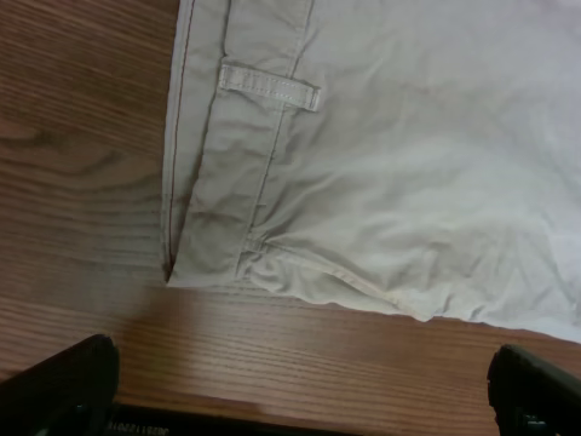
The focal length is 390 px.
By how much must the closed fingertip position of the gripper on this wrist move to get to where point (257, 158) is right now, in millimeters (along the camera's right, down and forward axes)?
(-22, -69, 138)

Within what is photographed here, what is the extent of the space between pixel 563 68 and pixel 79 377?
28.4 centimetres

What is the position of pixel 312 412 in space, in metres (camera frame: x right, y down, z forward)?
(0.020, 0.171, 0.343)

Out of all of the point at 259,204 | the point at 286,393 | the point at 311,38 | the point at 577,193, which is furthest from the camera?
the point at 286,393

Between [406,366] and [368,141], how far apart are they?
0.20 m

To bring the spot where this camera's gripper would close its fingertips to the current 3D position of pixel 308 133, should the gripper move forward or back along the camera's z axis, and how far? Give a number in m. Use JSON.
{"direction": "forward", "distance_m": 0.136}

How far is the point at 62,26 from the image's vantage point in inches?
8.10

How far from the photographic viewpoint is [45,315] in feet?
0.90

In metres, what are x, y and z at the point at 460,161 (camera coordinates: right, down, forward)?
(0.108, -0.036, 0.244)

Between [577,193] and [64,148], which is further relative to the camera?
[577,193]

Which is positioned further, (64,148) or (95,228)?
(95,228)

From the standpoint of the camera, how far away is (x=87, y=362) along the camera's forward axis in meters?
0.09

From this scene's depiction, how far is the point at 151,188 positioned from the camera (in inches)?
9.68

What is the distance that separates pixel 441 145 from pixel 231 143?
128 mm

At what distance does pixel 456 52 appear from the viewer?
221 millimetres

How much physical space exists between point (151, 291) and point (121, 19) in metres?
0.17

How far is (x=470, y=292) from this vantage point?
0.27 meters

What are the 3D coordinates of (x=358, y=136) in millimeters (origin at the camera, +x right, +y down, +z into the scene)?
(41, -49, 234)

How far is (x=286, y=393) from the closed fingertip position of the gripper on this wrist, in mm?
261

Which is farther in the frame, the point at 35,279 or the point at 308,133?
the point at 35,279

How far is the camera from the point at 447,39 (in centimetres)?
21.8

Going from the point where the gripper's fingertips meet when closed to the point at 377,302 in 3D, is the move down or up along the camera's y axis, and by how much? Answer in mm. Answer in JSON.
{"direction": "down", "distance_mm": 25}

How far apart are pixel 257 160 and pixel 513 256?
0.635 ft

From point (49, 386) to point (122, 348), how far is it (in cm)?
24.4

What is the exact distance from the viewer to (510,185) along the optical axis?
25.3cm

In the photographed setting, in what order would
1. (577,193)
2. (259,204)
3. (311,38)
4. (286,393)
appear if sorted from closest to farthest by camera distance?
(311,38) < (259,204) < (577,193) < (286,393)

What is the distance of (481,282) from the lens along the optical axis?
10.74 inches
